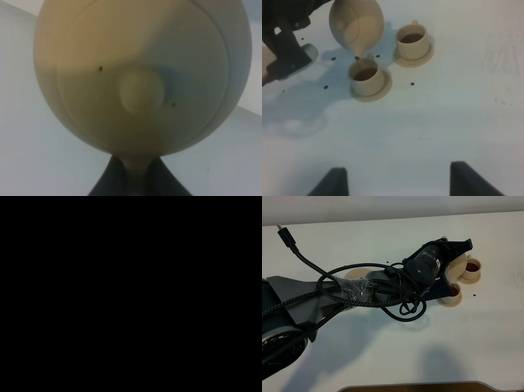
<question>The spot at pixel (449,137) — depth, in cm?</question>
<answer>38.7 centimeters</answer>
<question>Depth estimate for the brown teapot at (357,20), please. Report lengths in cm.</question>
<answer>40.1 centimeters</answer>
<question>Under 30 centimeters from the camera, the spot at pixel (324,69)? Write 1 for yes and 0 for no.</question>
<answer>0</answer>
